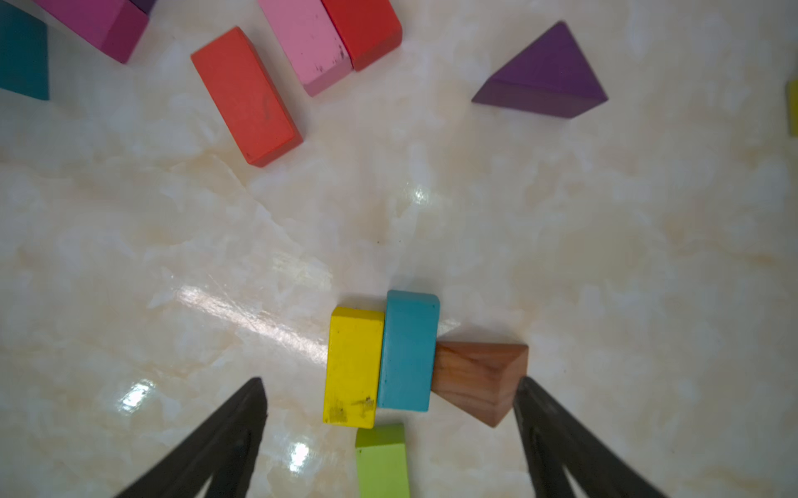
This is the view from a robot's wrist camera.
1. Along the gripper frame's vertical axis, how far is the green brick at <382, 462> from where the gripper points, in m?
0.097 down
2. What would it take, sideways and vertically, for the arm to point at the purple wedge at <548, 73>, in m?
0.075 right / 0.094 up
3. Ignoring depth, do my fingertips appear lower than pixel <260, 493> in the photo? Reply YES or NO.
NO
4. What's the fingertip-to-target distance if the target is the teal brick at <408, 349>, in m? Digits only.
0.066
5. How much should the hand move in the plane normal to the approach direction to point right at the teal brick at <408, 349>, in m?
0.010 right / 0.037 down
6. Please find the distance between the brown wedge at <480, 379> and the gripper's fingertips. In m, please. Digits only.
0.085
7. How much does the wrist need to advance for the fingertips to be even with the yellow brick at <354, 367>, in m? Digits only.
0.051
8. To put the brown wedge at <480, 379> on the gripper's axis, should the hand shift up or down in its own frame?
down
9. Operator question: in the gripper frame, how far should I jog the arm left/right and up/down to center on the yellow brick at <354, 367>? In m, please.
0.022 left / 0.046 down
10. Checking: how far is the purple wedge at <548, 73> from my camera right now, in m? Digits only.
0.134
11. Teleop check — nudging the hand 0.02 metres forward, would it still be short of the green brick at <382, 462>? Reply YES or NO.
YES
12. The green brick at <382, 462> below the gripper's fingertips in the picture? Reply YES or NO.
YES
